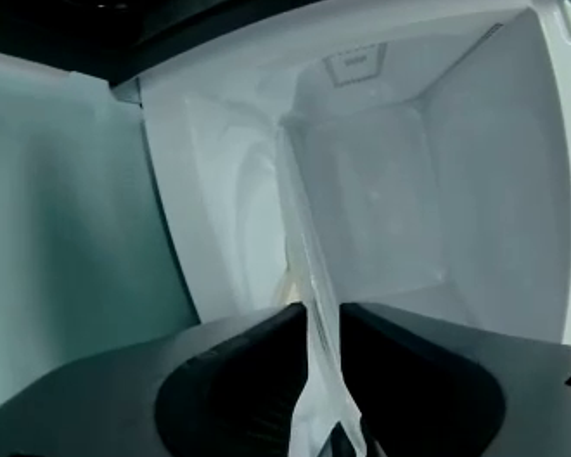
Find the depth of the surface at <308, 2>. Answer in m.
Around 0.076 m.
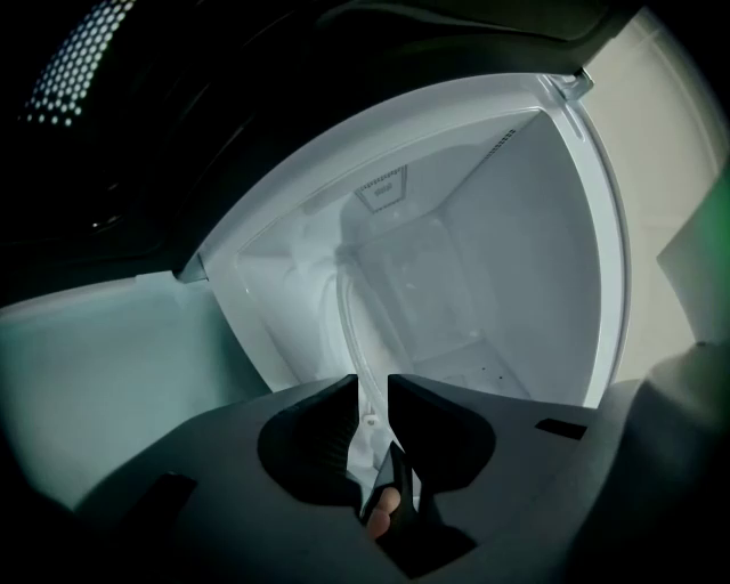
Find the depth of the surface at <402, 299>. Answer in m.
Around 0.334 m.
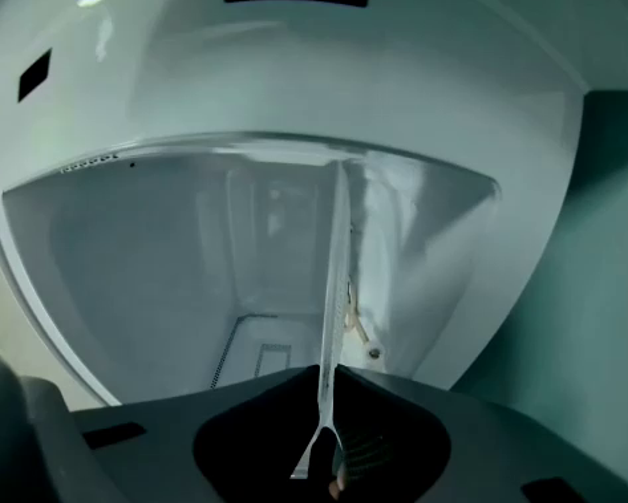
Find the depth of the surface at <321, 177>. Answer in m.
Around 0.279 m.
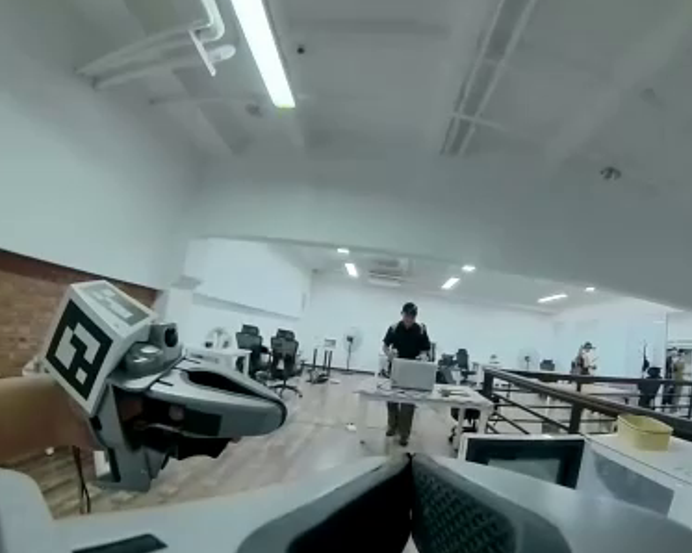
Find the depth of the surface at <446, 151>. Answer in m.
Around 2.944 m.
